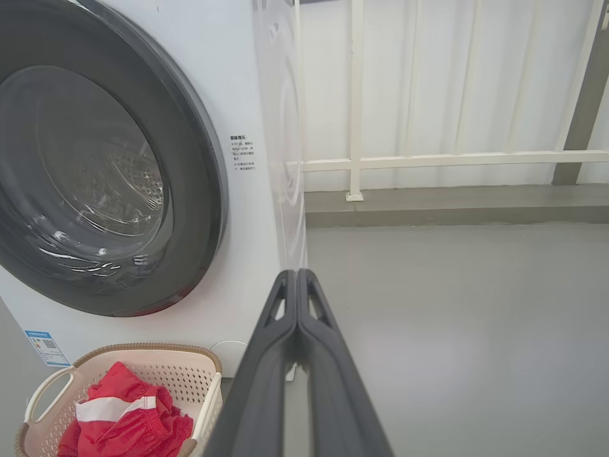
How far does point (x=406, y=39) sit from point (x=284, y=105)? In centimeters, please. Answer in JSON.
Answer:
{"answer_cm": 79.0}
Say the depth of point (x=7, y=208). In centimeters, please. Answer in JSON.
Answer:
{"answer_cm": 45.1}
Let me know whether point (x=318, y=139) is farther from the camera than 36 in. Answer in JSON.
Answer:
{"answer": true}
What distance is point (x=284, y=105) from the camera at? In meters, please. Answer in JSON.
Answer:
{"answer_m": 0.535}
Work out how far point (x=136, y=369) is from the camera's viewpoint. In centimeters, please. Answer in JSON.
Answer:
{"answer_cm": 54.1}
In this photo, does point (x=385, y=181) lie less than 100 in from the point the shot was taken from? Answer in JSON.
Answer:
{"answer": true}
